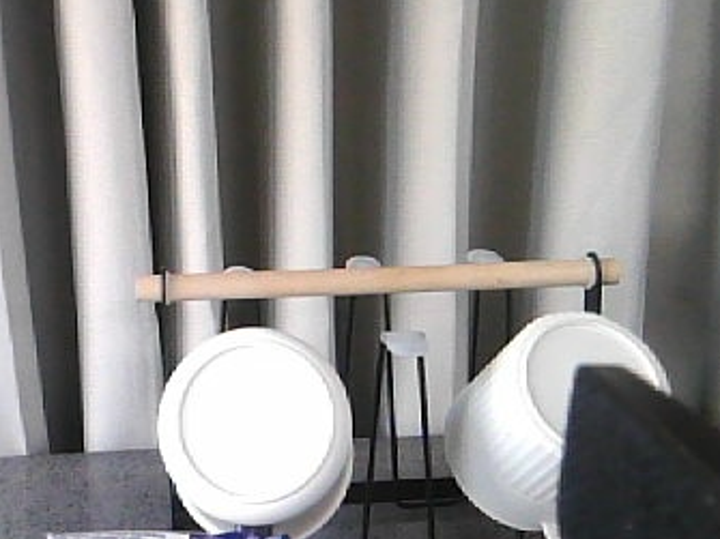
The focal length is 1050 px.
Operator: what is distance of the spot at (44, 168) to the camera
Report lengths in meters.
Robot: approx. 0.651 meters
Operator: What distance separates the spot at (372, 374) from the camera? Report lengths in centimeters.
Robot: approx. 70.5 centimeters
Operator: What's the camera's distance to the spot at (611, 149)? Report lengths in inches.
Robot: approx. 25.9 inches
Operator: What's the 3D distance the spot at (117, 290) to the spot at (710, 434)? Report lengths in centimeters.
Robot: approx. 58.3 centimeters
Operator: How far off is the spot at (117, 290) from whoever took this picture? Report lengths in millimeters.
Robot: approx. 650 millimeters
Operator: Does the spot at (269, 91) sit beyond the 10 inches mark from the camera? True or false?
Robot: true
